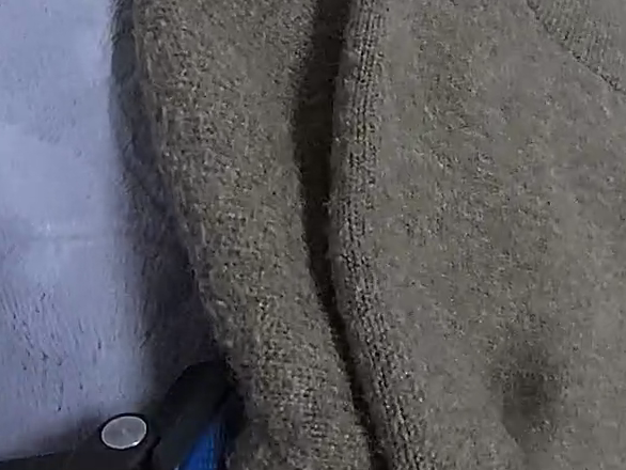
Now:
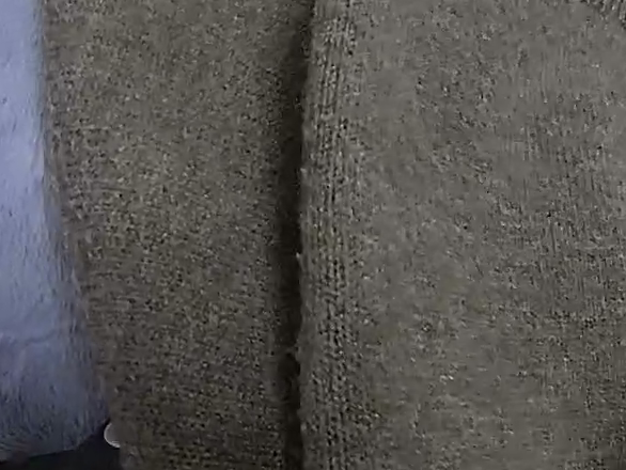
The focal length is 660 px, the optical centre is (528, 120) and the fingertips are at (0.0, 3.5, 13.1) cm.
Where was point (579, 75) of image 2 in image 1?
[529, 76]
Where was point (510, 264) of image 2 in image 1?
[480, 201]
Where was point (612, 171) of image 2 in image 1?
[547, 157]
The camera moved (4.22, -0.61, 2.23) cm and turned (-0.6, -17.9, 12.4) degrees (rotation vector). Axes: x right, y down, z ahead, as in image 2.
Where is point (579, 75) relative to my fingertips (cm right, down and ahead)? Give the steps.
In image 1: (529, 76)
Lens distortion: small
Without the rotation = (529, 76) rotated by (0.6, 17.9, -12.4) degrees = (730, 44)
Disparity in x = 730 - 579 = 151 px
Pixels from centre = 730 - 528 = 202 px
Depth = (focal length * move right - pixels from centre * move ahead) / disparity = (660 * 4.22 - 202 * 2.23) / 151 = (2785.2 - 450.46) / 151 = 2334.74 / 151 = 15.5 cm
Right of the camera = (x - centre x) * depth / focal length = (579 - 528) * 15.5 / 660 = 1.2 cm
Down from the camera = (y - centre y) * depth / focal length = (75 - 120) * 15.5 / 660 = -1.1 cm
From the fingertips = (right, down, depth) - fingertips = (1.2, -1.1, 15.5) - (0.0, 3.5, 13.1) = (1.2, -4.6, 2.4) cm
Would the fingertips close on that exact spot? no
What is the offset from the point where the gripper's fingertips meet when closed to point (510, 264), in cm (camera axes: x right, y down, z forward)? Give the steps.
In image 1: (480, 201)
Lens distortion: small
Without the rotation = (480, 201) rotated by (0.6, 17.9, -12.4) degrees = (706, 182)
Disparity in x = 706 - 510 = 196 px
Pixels from centre = 706 - 528 = 178 px
Depth = (focal length * move right - pixels from centre * move ahead) / disparity = (660 * 4.22 - 178 * 2.23) / 196 = (2785.2 - 396.94) / 196 = 2388.26 / 196 = 12.2 cm
Right of the camera = (x - centre x) * depth / focal length = (510 - 528) * 12.2 / 660 = -0.3 cm
Down from the camera = (y - centre y) * depth / focal length = (264 - 120) * 12.2 / 660 = 2.7 cm
From the fingertips = (right, down, depth) - fingertips = (-0.3, 2.7, 12.2) - (0.0, 3.5, 13.1) = (-0.3, -0.8, -0.9) cm
Would the fingertips close on that exact spot? yes
